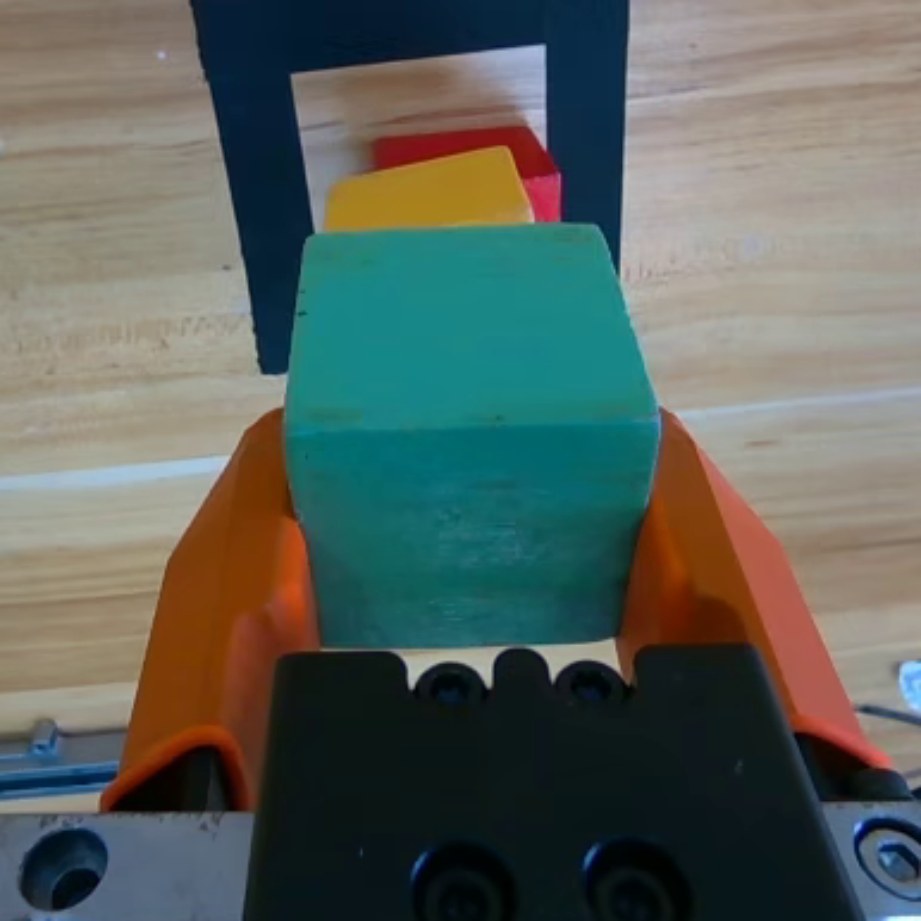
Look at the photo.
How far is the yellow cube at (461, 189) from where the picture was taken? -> Roughly 18.3 centimeters.
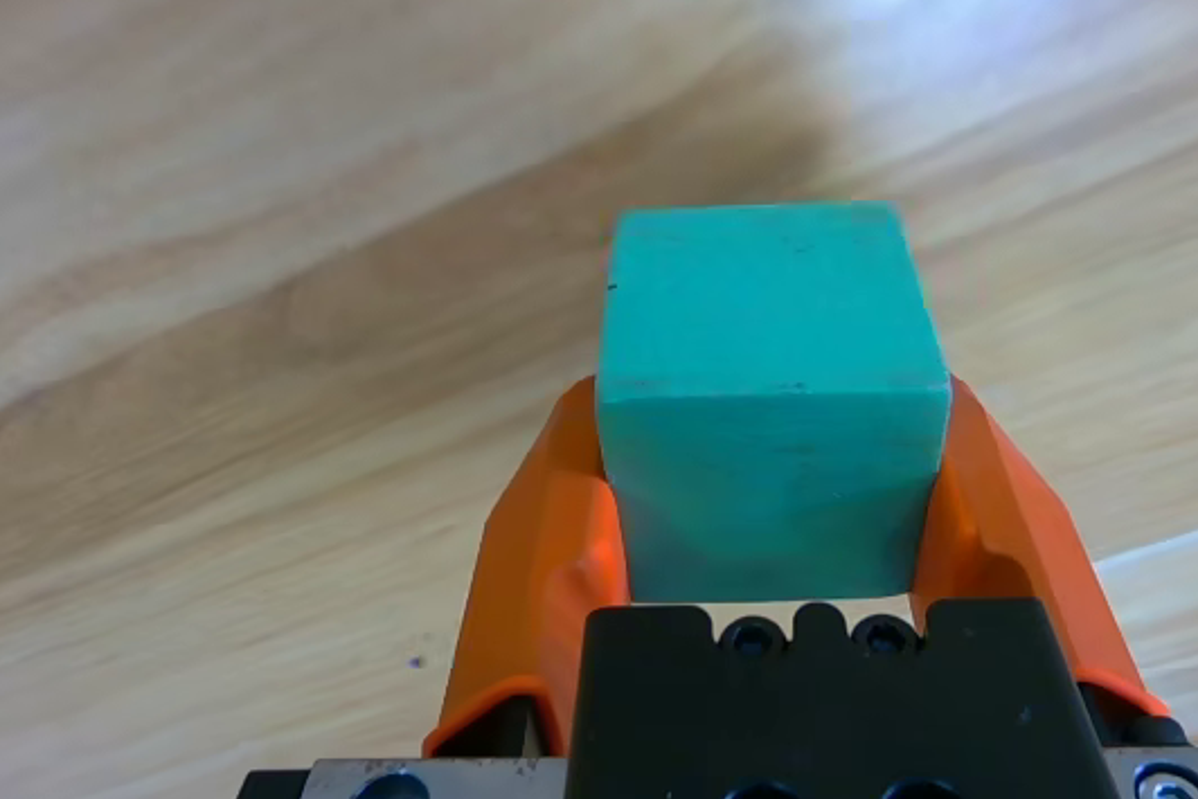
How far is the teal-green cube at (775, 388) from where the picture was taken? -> Roughly 10.1 centimeters.
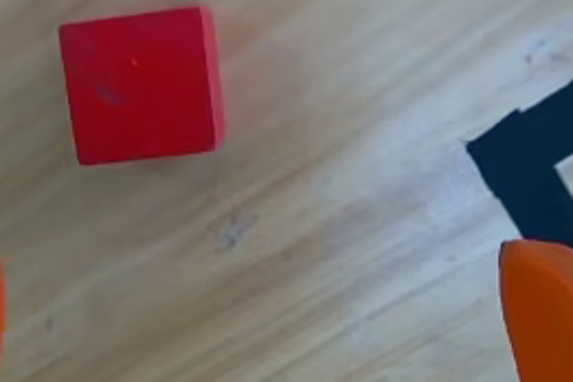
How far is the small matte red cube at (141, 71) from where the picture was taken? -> Roughly 23.6 centimeters.
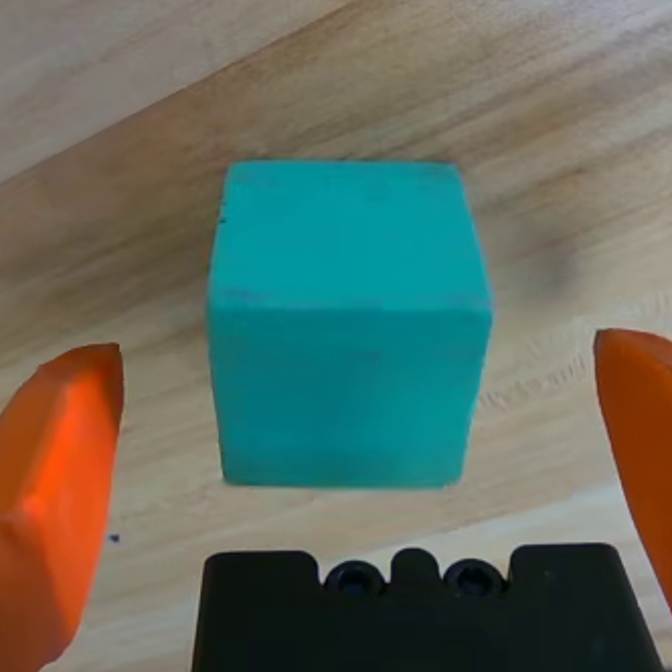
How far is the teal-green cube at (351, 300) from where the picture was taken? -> Roughly 11.2 centimeters.
